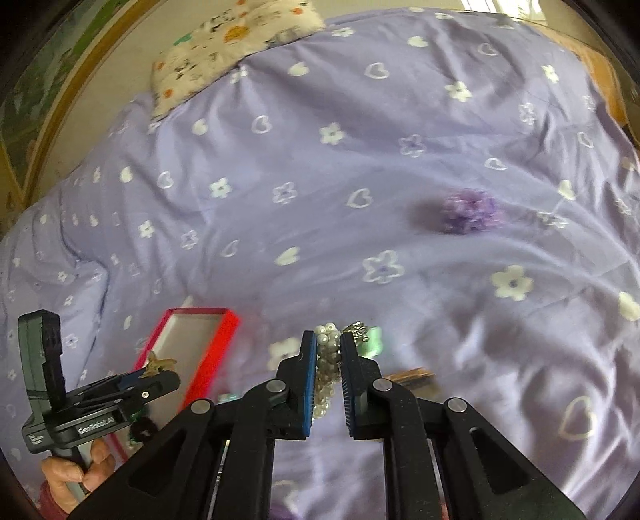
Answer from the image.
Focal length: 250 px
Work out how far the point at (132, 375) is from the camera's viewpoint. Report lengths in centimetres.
17.6 cm
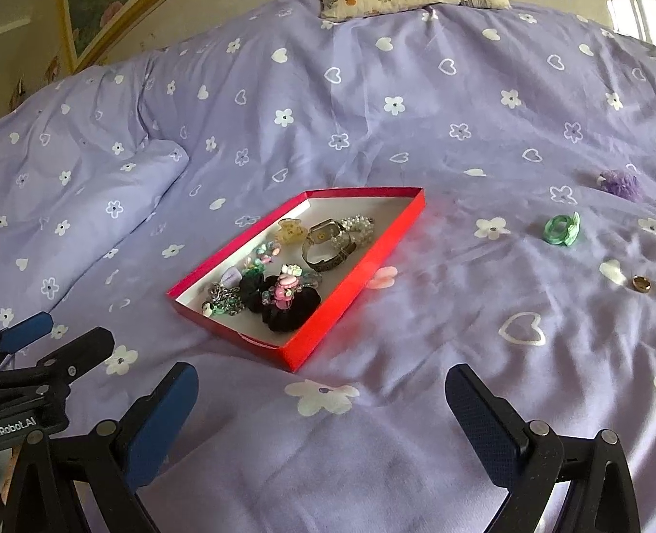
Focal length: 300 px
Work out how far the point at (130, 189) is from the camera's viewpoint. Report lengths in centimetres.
59.8 cm
